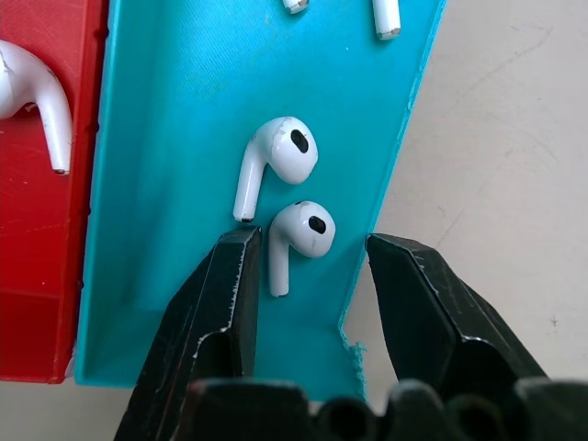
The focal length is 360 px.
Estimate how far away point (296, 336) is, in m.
0.11
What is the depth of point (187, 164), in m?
0.10
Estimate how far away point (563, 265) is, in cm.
13.1
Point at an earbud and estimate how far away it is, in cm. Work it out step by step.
Location: (299, 234)
Endpoints: (269, 266), (325, 209)
Apparent span = sqrt((325 - 269)^2 + (266 - 209)^2) = 80 px
Actual span: about 2.3 cm
Depth = focal length * actual span / apparent span = 360 * 2.3 / 80 = 10.3 cm
